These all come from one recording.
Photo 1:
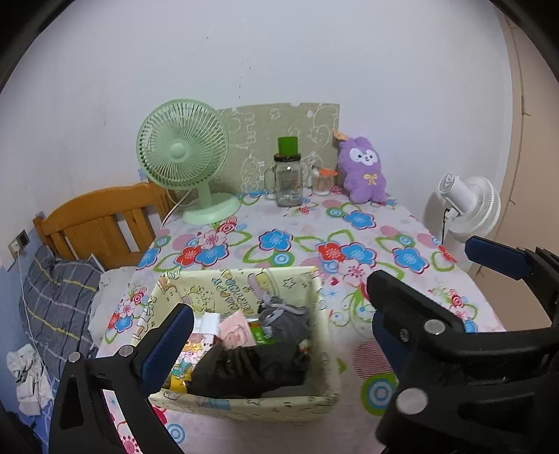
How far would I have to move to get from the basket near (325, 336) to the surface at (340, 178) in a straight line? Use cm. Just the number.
58.6
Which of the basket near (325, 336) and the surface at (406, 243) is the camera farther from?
surface at (406, 243)
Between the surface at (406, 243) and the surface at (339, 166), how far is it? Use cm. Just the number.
31.5
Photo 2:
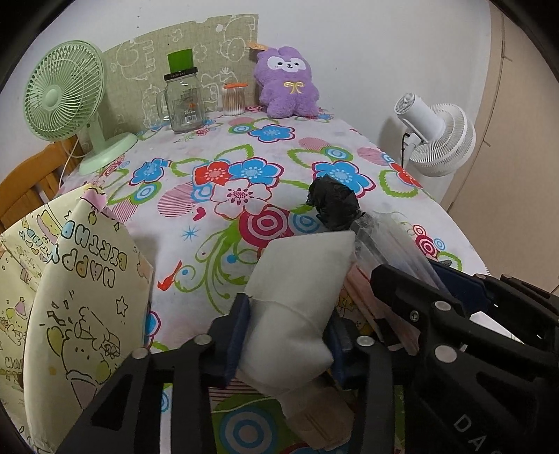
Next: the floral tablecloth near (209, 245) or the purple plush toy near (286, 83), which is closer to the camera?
floral tablecloth
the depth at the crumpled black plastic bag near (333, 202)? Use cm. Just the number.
16.5
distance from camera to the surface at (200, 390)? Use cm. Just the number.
5.1
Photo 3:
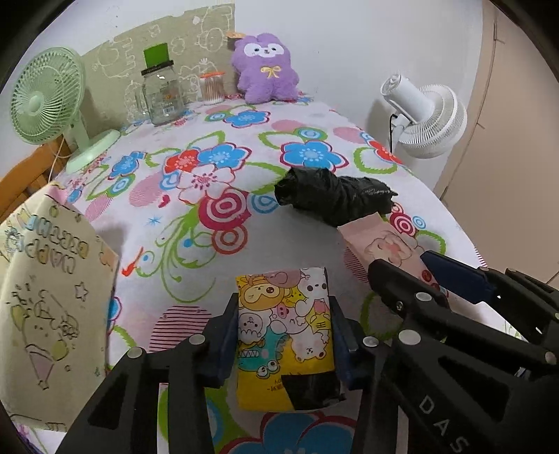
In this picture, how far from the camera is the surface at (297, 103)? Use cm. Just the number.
38.0
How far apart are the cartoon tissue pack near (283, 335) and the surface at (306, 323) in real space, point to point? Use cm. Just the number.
1.2
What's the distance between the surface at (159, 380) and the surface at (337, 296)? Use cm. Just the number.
11.6
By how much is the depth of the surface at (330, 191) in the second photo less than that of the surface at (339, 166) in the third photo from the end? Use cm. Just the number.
44.1
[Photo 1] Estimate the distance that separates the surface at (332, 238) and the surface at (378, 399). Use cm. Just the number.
33.1
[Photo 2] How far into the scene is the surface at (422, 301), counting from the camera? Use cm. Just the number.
7.5
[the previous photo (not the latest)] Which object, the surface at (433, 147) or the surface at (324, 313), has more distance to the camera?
surface at (433, 147)
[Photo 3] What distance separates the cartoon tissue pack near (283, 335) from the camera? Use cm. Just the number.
9.3
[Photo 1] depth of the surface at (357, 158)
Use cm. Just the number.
56.1
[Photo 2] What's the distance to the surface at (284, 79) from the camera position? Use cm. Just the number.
36.2
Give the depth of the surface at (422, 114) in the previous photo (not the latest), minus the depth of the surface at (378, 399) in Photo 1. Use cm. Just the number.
24.8
